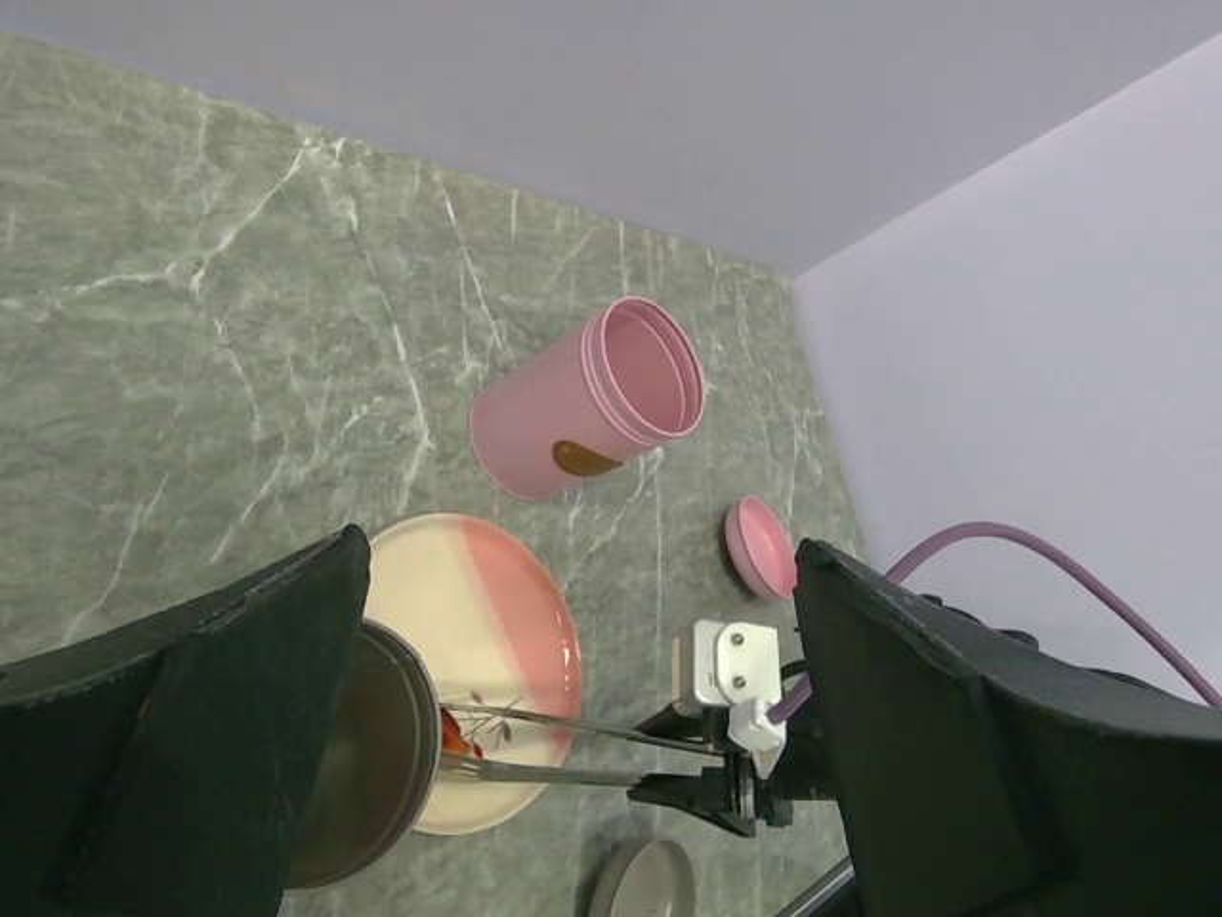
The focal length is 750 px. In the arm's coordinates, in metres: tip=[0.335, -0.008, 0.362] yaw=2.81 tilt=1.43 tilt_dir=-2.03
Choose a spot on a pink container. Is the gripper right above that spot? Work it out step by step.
Pink container: pixel (554, 402)
Where the gripper would land: (149, 741)
Offset right in the image ≈ 0.171 m
Offset up in the image ≈ 0.234 m
Image right, in the arm's axes = (cos(yaw), sin(yaw)) = (cos(2.81), sin(2.81)) = (-0.946, 0.326)
Image up, in the arm's axes = (-sin(yaw), cos(yaw)) = (-0.326, -0.946)
Move = offset right × image right + offset up × image up = 0.171 × (-0.946, 0.326) + 0.234 × (-0.326, -0.946) = (-0.238, -0.166) m
Target = tip + move = (0.335, -0.008) + (-0.238, -0.166) = (0.097, -0.174) m
Distance to move = √((-0.238)² + (-0.166)²) = 0.290 m
Lined up (within 0.02 m)? 0.290 ≥ 0.02, so no
